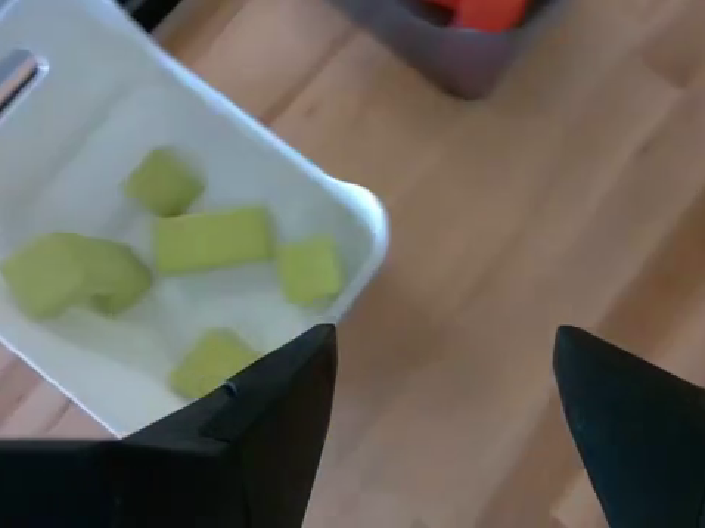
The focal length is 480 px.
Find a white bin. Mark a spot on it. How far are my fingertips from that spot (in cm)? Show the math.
Where the fingertips would meet: pixel (454, 350), depth ≈ 11.0 cm
White bin: pixel (158, 174), depth ≈ 26.8 cm
Ahead = object depth - fingertip depth = 26.8 - 11.0 = 15.8 cm
Right of the fingertips ≈ -15.2 cm
Down from the fingertips ≈ -7.1 cm
Total distance = √(ahead² + right² + down²) = √(15.8² + (-15.2)² + (-7.1)²) = 23.0 cm
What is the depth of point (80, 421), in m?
0.261
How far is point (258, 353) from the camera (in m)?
0.260
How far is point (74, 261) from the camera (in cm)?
22.5
